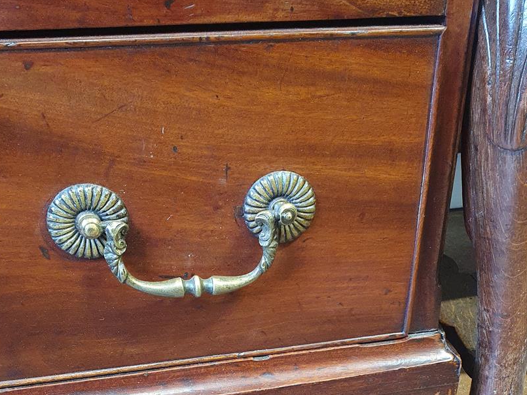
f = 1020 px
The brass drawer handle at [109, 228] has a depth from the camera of 53.1 centimeters.
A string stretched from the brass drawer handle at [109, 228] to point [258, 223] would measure 8.0 centimeters.
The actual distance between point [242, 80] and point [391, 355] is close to 19.4 centimeters.
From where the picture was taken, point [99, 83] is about 50.5 centimeters away.
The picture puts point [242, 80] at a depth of 52.2 centimeters.
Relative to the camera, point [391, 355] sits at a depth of 62.1 centimeters.
